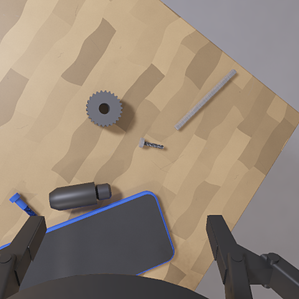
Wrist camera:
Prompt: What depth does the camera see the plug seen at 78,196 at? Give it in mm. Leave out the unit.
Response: 248

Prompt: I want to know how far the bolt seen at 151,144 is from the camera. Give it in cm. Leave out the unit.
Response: 27.2

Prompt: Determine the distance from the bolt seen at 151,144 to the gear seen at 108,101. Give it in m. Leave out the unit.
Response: 0.059

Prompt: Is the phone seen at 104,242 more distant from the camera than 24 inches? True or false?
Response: False.

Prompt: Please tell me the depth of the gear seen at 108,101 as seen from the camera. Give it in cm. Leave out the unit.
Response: 24.7

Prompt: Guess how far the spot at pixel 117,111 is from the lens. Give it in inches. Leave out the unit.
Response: 9.8

